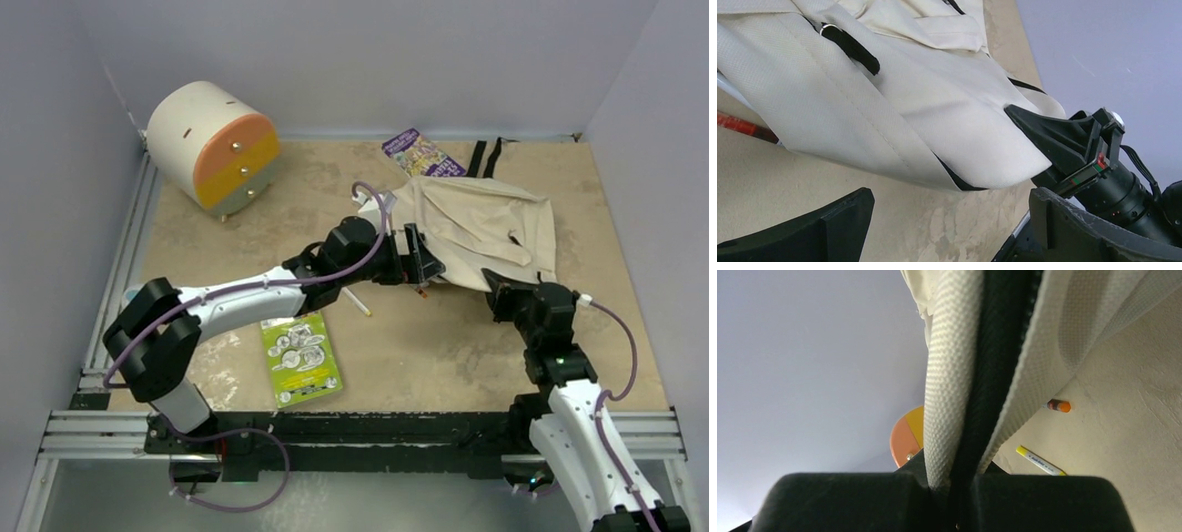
Please say whether the red pen at pixel (732, 121) lies to the right of the robot's hand. Write 1 for yes and 0 for no.

0

Distance the end effector must still advance to draw level with the red pen at pixel (732, 121)?

The approach depth from the fingertips to the red pen at pixel (732, 121) is about 7.4 cm.

